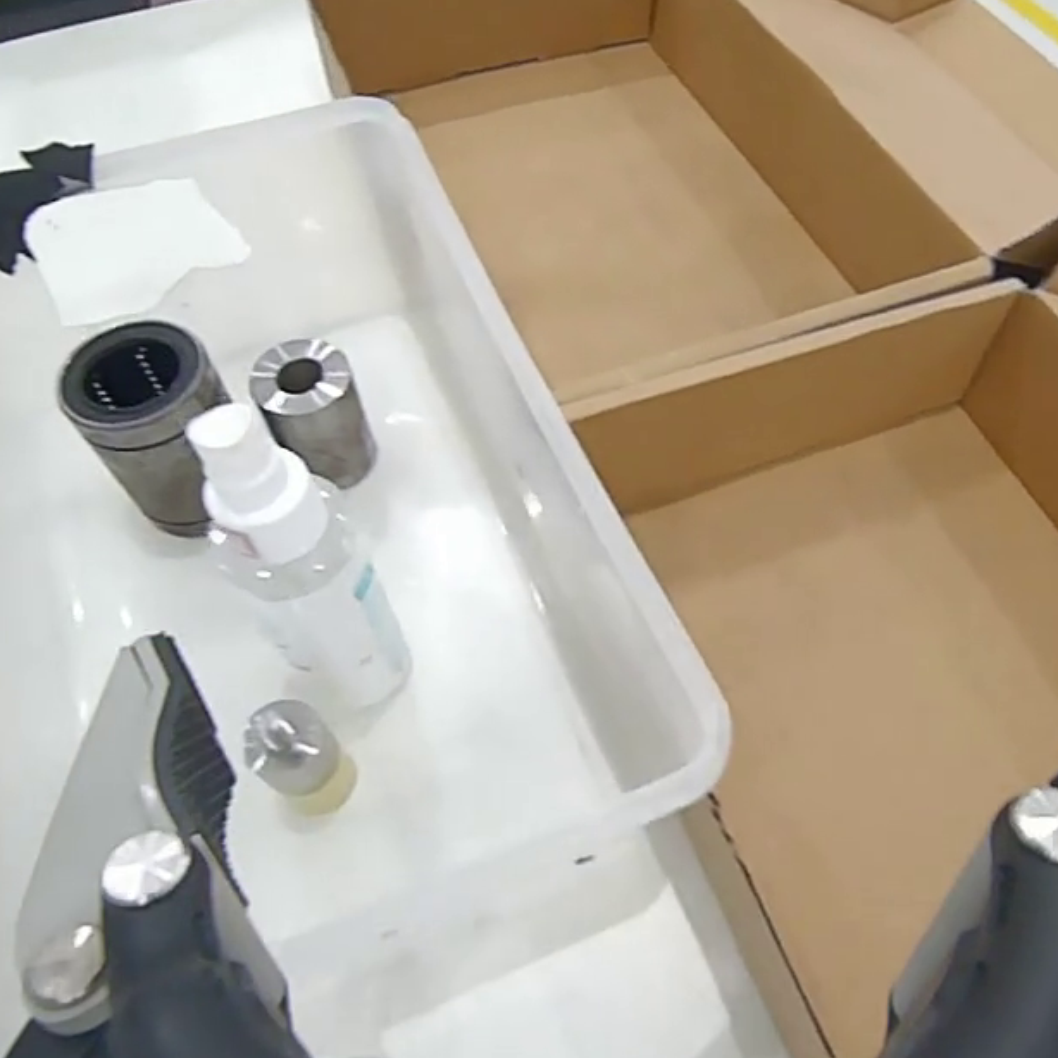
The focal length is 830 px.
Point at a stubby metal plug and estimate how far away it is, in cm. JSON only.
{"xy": [295, 750], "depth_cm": 24.9}
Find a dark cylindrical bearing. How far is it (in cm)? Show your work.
Pixel: (130, 419)
Opposite edges: (106, 467), (219, 379)
Span in pixels = √((219 - 106)² + (467 - 379)²) = 143 px
Physical span ≈ 5.0 cm
Depth = focal length · physical span / span in pixels = 830 · 5.0 / 143 = 29.0 cm
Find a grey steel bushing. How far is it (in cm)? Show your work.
Pixel: (316, 405)
Opposite edges: (281, 343), (353, 486)
Span in pixels = √((353 - 281)² + (486 - 343)²) = 160 px
Physical span ≈ 6.2 cm
Depth = focal length · physical span / span in pixels = 830 · 6.2 / 160 = 32.2 cm
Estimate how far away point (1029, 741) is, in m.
0.309
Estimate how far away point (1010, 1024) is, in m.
0.069
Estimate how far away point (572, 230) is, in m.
0.433
